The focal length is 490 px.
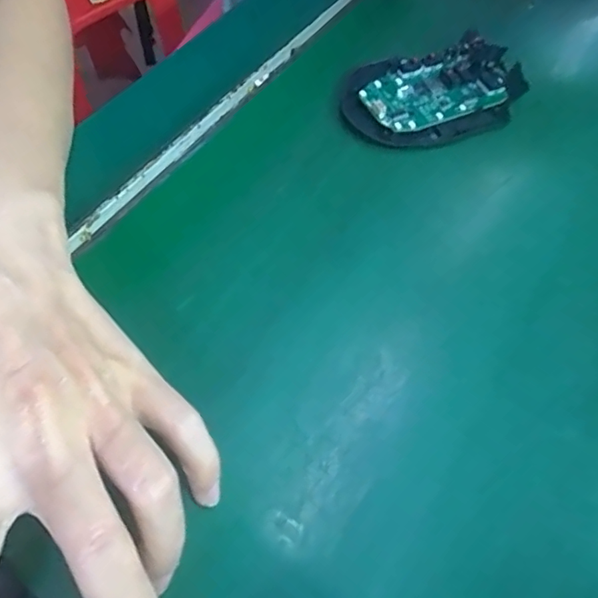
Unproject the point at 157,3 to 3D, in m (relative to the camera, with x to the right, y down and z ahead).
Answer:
(-0.264, -0.550, 0.919)

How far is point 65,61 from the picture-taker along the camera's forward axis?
26.1cm

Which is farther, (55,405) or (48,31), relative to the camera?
(48,31)

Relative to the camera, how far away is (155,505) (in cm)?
14.5

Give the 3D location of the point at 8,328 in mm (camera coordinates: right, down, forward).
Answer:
(-91, 9, 154)

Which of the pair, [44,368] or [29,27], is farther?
[29,27]

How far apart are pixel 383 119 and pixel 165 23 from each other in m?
0.84

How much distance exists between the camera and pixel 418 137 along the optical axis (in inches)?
11.12

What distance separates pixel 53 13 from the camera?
26.8 cm

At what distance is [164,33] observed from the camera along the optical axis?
0.94 metres

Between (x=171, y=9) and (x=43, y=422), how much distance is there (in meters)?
1.00

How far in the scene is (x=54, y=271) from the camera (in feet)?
0.57

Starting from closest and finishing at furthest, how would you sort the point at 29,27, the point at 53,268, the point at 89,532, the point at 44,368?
the point at 89,532 → the point at 44,368 → the point at 53,268 → the point at 29,27

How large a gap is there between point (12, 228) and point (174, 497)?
0.11 metres

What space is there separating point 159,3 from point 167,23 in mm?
33

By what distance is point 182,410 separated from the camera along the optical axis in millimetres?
173

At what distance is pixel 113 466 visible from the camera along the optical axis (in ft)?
0.48

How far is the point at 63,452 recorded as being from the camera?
0.468 ft

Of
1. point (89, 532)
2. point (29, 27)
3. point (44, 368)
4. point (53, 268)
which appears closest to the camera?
point (89, 532)

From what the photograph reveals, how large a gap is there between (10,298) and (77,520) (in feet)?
0.24

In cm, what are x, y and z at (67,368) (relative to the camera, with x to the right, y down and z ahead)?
(-7.4, 2.2, 15.7)

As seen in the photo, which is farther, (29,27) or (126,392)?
(29,27)

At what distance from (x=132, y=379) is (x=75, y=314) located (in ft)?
0.10
